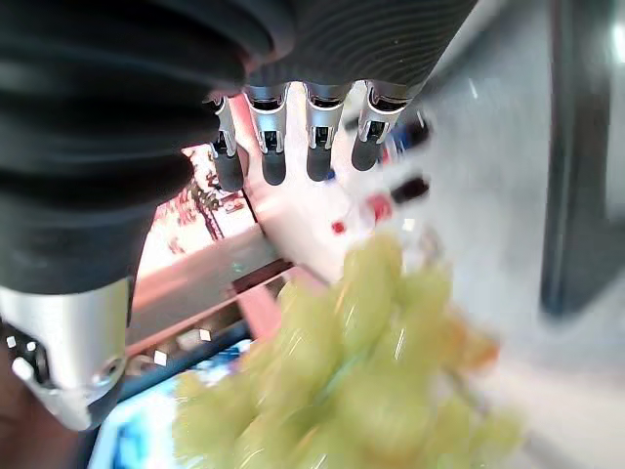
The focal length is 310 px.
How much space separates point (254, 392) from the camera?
13.2 centimetres

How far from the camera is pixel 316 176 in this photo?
0.19m

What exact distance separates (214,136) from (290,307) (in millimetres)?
50

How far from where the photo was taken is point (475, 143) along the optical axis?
0.51 m

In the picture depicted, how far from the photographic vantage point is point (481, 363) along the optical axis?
136 millimetres

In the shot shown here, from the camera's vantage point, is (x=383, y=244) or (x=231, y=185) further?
(x=231, y=185)

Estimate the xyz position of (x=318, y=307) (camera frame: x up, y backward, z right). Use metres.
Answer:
(-0.017, -0.088, 0.006)

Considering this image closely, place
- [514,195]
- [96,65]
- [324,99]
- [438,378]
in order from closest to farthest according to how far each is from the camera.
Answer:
[96,65], [438,378], [324,99], [514,195]

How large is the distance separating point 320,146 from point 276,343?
4.52 inches

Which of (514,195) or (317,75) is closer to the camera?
(317,75)

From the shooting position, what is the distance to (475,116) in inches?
19.46

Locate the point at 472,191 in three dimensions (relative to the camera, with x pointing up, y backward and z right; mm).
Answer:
(104, -553, 314)

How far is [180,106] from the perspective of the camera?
56 mm

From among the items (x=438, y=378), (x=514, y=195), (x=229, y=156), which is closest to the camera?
(x=438, y=378)

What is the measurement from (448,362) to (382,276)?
3.0cm

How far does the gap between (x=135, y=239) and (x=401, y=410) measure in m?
0.10

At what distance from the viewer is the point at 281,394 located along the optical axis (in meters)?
0.08

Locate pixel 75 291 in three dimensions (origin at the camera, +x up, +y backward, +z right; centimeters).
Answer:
(-0.8, -6.0, -4.3)

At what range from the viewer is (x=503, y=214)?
518 mm

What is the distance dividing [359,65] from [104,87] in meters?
0.06

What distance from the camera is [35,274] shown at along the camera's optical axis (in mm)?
55

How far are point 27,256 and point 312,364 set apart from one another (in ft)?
0.21

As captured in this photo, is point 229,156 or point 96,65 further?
point 229,156
